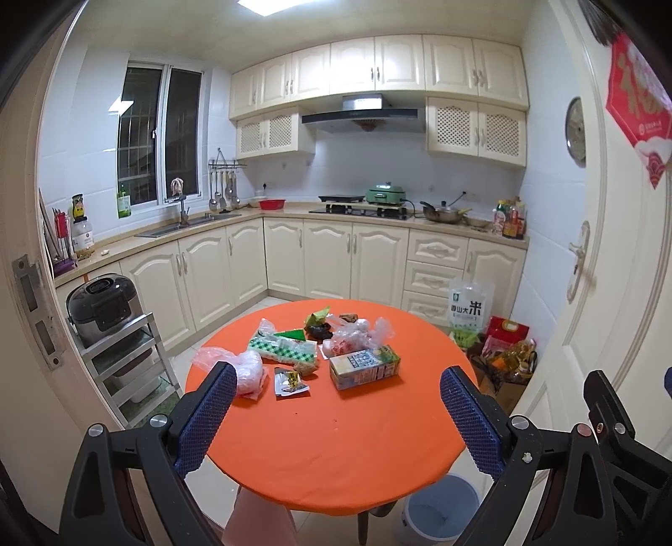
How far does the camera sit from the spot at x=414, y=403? It's roughly 398mm from the lens.
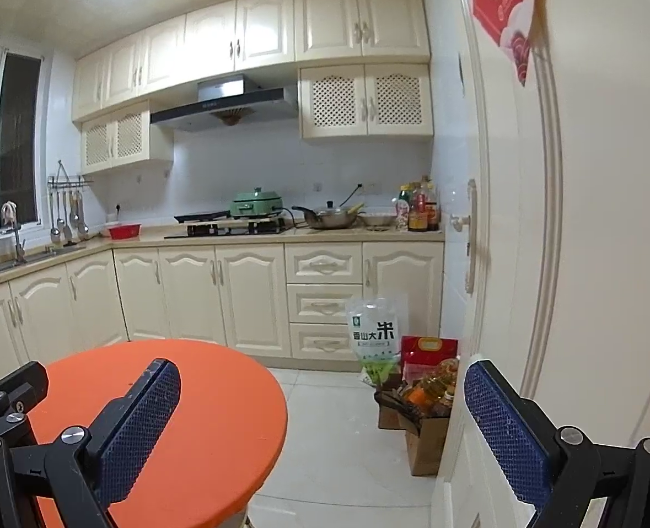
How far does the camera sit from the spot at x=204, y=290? It's roughly 1891mm from the lens.
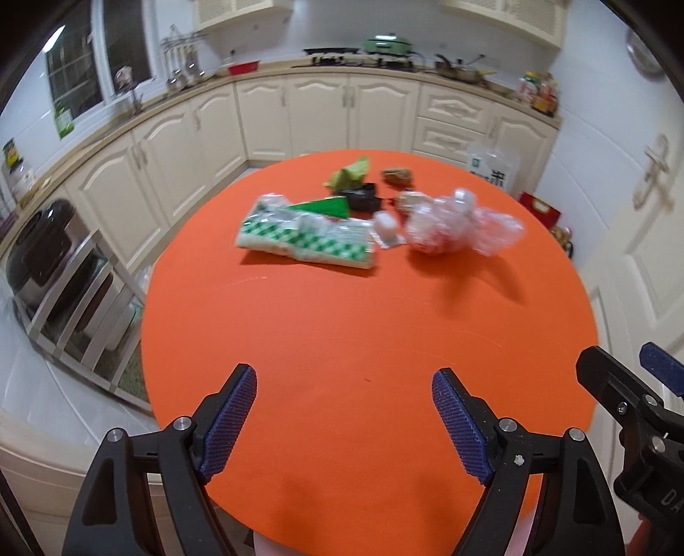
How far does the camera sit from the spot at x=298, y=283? It's roughly 283mm from the lens.
